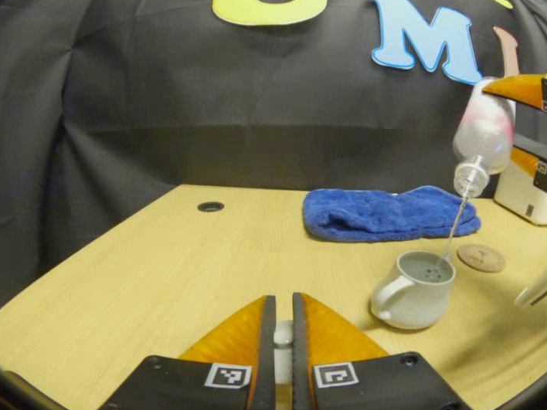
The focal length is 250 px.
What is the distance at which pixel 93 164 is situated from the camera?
59.3 centimetres

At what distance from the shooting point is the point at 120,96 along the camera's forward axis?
0.53 m

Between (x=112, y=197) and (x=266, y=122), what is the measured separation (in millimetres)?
530

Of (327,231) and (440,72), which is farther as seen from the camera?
(440,72)

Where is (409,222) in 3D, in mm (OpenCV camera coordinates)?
(249, 41, 404)

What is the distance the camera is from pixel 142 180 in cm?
64.6

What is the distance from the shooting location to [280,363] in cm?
8.0

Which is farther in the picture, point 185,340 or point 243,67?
point 243,67

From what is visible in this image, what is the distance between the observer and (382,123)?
565mm

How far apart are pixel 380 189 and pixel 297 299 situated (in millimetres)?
597

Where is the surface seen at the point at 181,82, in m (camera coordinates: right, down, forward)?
(-0.238, -0.350, 0.527)

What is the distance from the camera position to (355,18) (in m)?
0.45

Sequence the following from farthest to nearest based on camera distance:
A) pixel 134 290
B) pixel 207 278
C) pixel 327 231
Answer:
pixel 327 231
pixel 207 278
pixel 134 290

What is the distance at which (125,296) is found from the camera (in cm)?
23.6

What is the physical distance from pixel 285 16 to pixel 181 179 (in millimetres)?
582

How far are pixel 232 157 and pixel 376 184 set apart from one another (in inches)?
15.70

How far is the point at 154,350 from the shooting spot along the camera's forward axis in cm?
17.0

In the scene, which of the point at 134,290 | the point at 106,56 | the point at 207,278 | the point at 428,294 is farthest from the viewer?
the point at 106,56

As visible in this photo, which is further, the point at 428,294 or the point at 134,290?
the point at 134,290

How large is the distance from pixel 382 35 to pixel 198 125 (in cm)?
57.2

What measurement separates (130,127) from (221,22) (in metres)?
0.40

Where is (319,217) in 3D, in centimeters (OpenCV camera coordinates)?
(7.7, 2.4, 41.0)

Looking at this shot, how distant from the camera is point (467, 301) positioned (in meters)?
0.22
